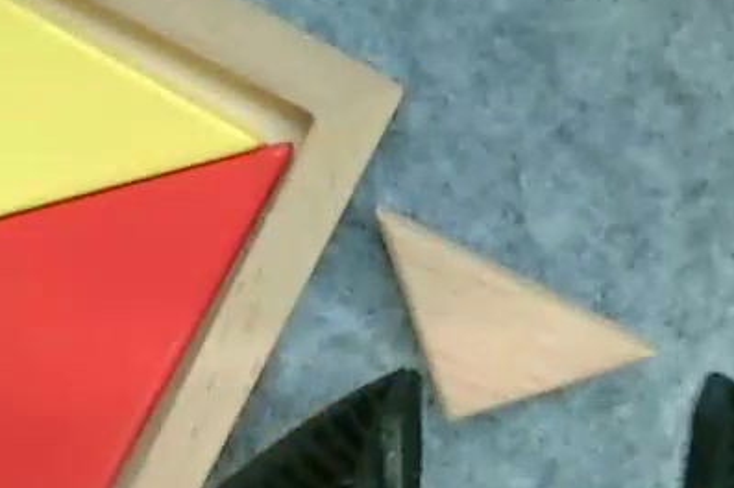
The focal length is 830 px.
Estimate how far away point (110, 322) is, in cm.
12.3
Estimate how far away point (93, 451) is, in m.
0.128
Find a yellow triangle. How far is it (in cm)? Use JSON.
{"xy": [13, 111], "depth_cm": 11.7}
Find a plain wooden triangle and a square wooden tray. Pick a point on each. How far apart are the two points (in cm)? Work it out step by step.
Plain wooden triangle: at (492, 322), depth ~ 12.5 cm
Square wooden tray: at (335, 158), depth ~ 12.0 cm
Gap in the image plane ~ 3.3 cm
Depth gap = 12.5 - 12.0 = 0.5 cm
Distance = sqrt(gap in the image plane**2 + depth gap**2) = sqrt(3.3**2 + 0.5**2) = 3.3 cm
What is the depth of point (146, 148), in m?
0.119
